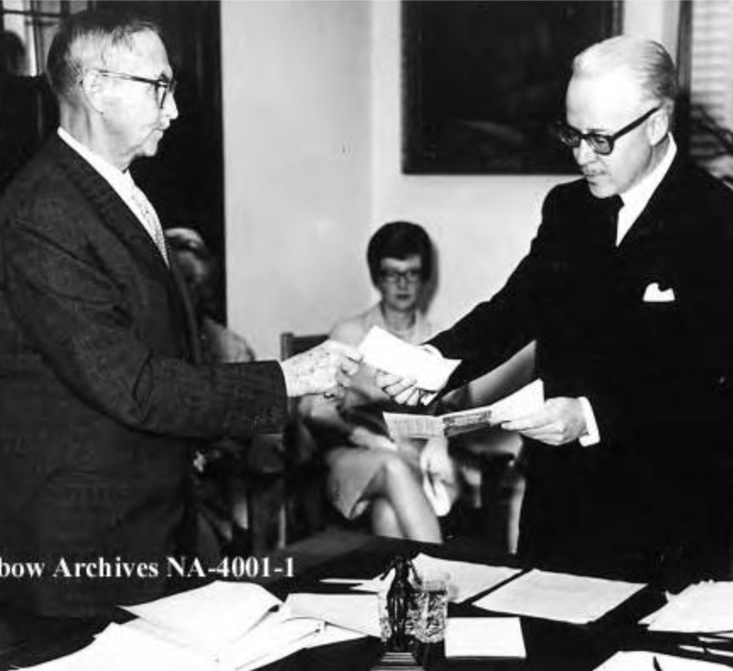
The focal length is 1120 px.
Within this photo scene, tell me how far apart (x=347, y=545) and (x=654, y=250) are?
959 millimetres

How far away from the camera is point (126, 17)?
2307 mm

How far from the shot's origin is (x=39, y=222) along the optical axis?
2146mm

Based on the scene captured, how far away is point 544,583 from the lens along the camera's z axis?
2115mm

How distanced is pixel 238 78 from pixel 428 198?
1113mm

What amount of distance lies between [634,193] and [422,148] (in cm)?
249

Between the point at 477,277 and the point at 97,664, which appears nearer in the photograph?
the point at 97,664

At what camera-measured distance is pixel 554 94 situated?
15.2 ft

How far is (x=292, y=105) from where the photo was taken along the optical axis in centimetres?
468

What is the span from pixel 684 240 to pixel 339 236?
2689 millimetres

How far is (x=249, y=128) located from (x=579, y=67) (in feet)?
7.06

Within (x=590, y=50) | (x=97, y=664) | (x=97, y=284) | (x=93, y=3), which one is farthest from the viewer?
(x=93, y=3)

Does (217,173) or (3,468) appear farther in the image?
(217,173)

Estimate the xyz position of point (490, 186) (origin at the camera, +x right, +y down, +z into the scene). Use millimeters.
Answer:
(546, -653, 4910)

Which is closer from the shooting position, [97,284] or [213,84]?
[97,284]

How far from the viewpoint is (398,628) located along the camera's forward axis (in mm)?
1766

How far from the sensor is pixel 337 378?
2.53 metres

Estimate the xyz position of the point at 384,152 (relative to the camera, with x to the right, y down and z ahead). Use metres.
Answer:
(0.08, -0.85, 5.18)

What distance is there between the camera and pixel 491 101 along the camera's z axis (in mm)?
4801

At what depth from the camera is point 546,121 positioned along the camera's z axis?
15.4 feet

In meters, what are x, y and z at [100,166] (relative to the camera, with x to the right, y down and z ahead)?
(-0.54, -0.35, 2.29)

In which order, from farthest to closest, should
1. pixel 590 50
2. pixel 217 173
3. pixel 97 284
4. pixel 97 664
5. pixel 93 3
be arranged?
pixel 217 173 > pixel 93 3 > pixel 590 50 > pixel 97 284 > pixel 97 664

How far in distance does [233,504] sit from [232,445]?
26 centimetres
